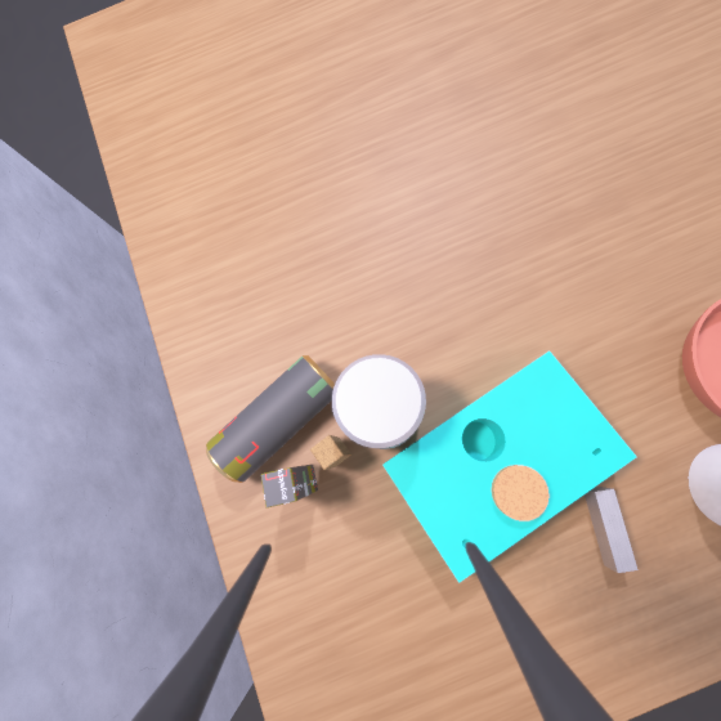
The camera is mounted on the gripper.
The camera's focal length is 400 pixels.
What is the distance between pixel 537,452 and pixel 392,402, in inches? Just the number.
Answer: 5.8
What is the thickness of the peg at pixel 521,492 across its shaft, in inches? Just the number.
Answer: 1.8
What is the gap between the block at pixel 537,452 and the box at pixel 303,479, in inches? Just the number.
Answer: 2.8
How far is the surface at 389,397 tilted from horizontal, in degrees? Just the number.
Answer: 0
